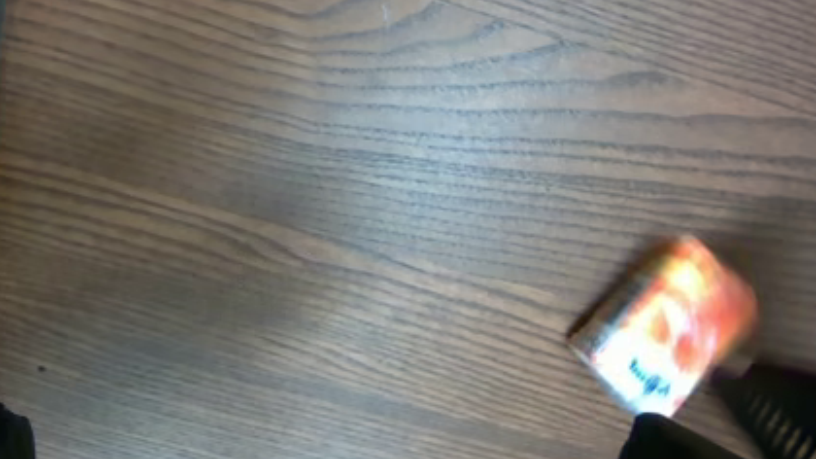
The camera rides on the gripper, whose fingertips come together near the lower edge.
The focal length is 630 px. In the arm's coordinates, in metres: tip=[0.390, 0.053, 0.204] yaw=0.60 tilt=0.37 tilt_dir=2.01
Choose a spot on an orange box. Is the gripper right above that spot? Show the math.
Orange box: pixel (663, 329)
Going straight down, the gripper lands at: (289, 248)
Offset right in the picture ≈ 0.178 m
Offset up in the picture ≈ -0.034 m
Picture right, in the arm's axes = (cos(yaw), sin(yaw)) = (cos(0.60), sin(0.60)) = (0.825, 0.565)
Picture up, in the arm's axes = (-sin(yaw), cos(yaw)) = (-0.565, 0.825)
Move = offset right * picture right + offset up * picture up = 0.178 * (0.825, 0.565) + (-0.034) * (-0.565, 0.825) = (0.166, 0.073) m
New position = tip + move = (0.390, 0.053) + (0.166, 0.073) = (0.556, 0.126) m
Distance to move = sqrt(0.166^2 + 0.073^2) = 0.181 m
Lined up (within 0.02 m)? 0.181 >= 0.02, so no
